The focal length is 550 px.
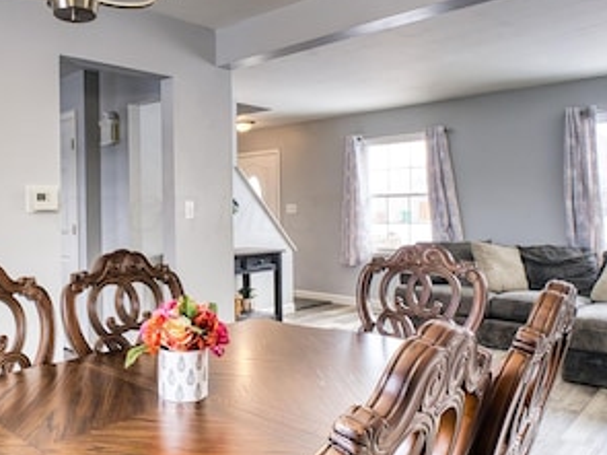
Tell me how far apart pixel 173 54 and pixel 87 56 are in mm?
615

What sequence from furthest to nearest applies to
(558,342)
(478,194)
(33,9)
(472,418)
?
(478,194) > (33,9) > (558,342) > (472,418)

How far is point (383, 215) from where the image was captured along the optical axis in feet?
23.0

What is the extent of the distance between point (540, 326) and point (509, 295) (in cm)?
438

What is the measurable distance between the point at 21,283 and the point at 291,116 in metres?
5.73

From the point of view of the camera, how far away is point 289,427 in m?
1.18

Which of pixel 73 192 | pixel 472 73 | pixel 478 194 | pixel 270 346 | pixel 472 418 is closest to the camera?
pixel 472 418

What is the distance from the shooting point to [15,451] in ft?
3.07

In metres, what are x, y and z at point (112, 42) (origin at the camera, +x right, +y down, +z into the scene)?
(-1.02, -0.99, 2.76)

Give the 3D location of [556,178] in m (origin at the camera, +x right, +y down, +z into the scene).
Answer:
(2.28, -0.48, 5.85)

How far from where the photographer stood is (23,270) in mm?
2336

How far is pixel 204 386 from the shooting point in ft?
4.30

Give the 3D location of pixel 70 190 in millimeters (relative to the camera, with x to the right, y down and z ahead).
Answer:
(-1852, -296, 4094)

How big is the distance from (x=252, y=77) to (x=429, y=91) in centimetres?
197

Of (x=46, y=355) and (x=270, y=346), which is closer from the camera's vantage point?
(x=46, y=355)

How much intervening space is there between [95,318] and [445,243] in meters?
4.66

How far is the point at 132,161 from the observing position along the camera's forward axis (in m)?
3.92

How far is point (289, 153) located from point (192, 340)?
255 inches

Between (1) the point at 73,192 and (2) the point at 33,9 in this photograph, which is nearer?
(2) the point at 33,9

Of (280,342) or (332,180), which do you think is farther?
(332,180)

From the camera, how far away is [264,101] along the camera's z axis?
594 centimetres

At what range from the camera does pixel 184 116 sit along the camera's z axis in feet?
10.5

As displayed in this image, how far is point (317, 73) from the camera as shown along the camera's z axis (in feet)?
16.0
